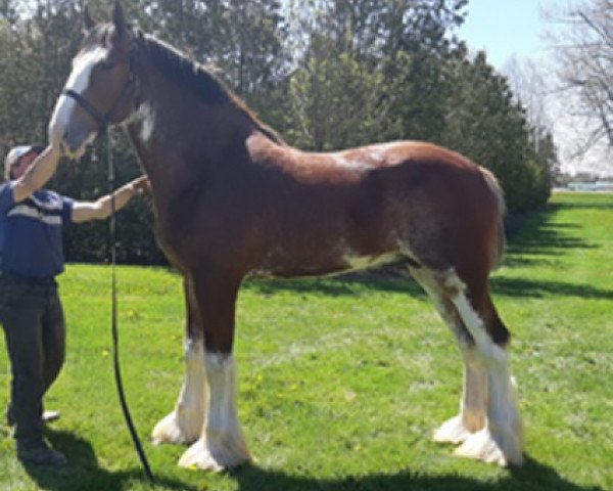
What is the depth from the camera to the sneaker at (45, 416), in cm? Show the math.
Edge pixels: (5, 416), (58, 418)
Actual size across the view ≈ 38.3 cm
Size in pixels = √((58 − 5)² + (418 − 416)²) = 53 px
Focal length ≈ 730 px
Distance from the camera = focal length × actual size ÷ size in pixels = 730 × 38.3 ÷ 53 = 527.5 cm
